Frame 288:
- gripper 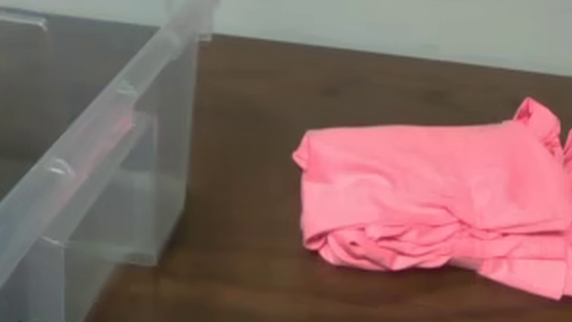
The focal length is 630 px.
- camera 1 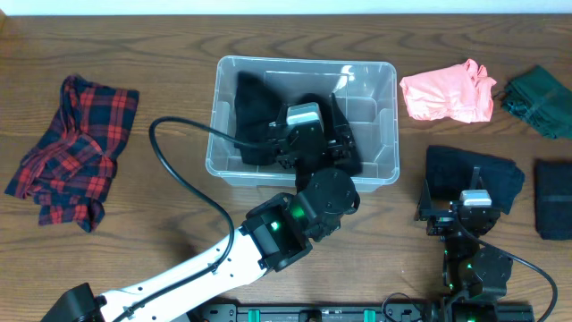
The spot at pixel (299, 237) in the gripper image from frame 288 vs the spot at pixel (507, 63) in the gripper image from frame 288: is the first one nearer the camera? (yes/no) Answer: Yes
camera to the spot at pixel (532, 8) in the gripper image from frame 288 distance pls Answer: 569 mm
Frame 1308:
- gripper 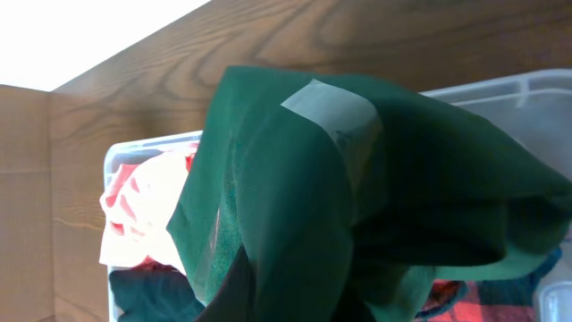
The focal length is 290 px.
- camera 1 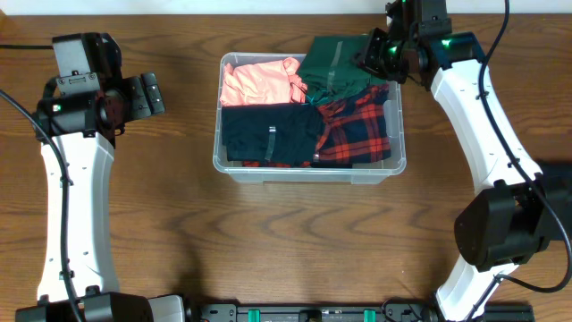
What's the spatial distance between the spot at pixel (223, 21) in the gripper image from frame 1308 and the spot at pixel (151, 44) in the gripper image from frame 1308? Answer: 173 mm
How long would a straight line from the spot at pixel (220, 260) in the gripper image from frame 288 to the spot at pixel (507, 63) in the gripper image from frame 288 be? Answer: 383 mm
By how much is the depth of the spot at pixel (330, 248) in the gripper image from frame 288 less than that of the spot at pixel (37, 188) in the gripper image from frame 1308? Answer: 407 mm
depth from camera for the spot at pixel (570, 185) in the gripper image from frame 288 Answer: 355 mm
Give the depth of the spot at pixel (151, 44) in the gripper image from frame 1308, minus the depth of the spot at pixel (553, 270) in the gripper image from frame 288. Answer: 162 mm
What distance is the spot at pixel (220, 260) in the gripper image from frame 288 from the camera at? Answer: 356 mm
